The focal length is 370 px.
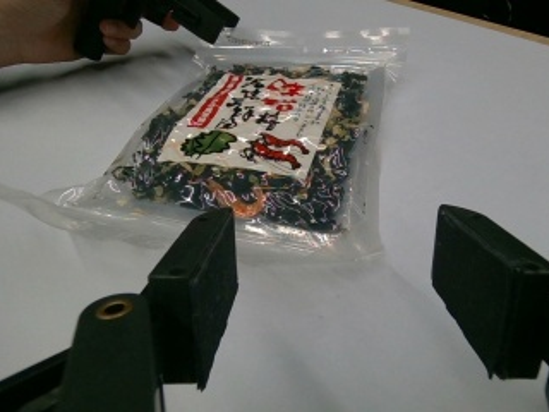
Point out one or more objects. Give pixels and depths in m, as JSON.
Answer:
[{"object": "bag", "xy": [258, 145], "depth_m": 0.238}]

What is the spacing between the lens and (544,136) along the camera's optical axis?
0.24 meters

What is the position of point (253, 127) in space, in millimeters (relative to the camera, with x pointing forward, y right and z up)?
(252, -14, 52)

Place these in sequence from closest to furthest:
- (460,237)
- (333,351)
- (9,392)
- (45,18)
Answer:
(9,392) → (460,237) → (333,351) → (45,18)

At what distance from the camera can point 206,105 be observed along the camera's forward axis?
0.913ft

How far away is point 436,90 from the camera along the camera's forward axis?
0.30m

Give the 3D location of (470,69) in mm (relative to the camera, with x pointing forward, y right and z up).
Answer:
(323, 178, 124)

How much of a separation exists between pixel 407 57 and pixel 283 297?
0.28 metres

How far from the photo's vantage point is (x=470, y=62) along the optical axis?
33.4 cm

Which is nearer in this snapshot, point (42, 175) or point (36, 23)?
point (42, 175)

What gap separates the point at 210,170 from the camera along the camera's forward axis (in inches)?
8.89

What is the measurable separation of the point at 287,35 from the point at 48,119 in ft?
0.75

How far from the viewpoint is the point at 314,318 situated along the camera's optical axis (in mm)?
166

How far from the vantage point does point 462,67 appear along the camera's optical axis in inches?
12.93

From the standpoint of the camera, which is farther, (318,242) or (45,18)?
(45,18)

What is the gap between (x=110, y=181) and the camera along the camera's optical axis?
23.9 centimetres

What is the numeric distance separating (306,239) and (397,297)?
54mm

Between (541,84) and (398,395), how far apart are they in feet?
0.96
